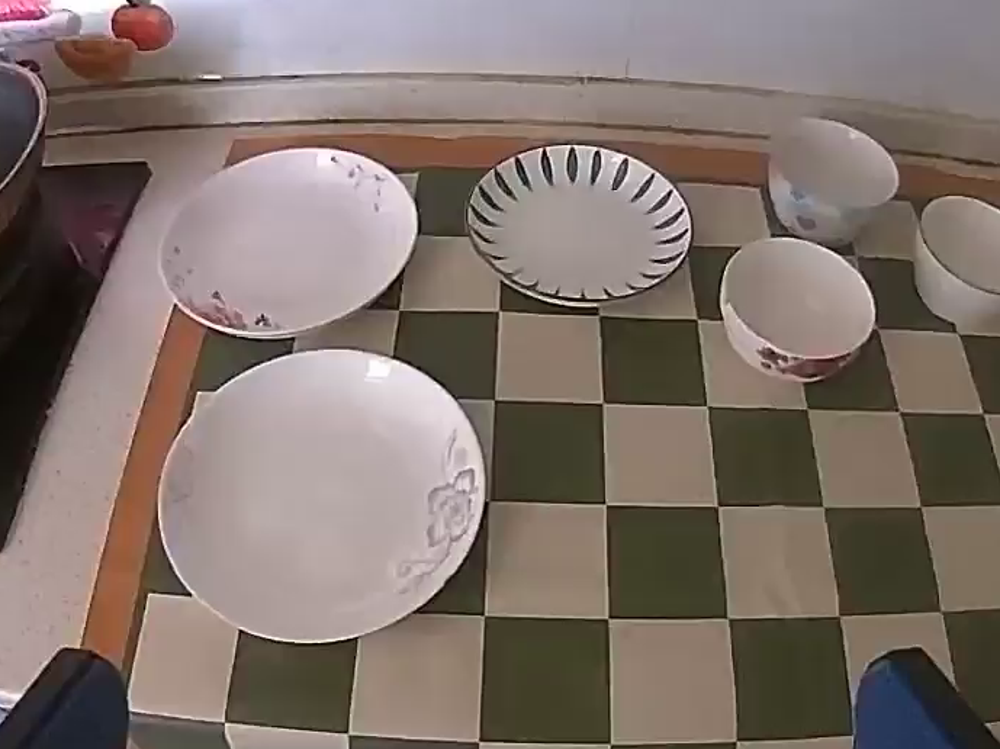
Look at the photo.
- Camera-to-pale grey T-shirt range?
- pale grey T-shirt not visible
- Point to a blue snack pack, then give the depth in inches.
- no blue snack pack in this image
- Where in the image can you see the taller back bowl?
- <830, 179>
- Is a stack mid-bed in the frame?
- nope
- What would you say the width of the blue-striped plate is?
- 7.1 inches
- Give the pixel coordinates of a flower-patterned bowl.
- <798, 309>
